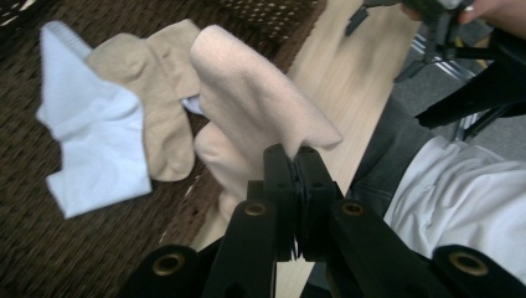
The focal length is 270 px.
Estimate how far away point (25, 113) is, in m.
0.273
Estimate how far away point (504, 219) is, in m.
0.351
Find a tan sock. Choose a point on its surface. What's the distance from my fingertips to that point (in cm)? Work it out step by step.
Where the fingertips would meet: pixel (286, 167), depth: about 11.4 cm
Tan sock: pixel (154, 93), depth: about 29.5 cm
Ahead = object depth - fingertip depth = 29.5 - 11.4 = 18.1 cm
Right of the fingertips: about -12.9 cm
Down from the fingertips: about -6.8 cm
Distance = sqrt(ahead^2 + right^2 + down^2) = sqrt(18.1^2 + (-12.9)^2 + (-6.8)^2) = 23.2 cm
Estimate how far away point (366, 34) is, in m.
0.412
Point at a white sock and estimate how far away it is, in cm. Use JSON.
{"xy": [93, 135], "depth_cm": 27.9}
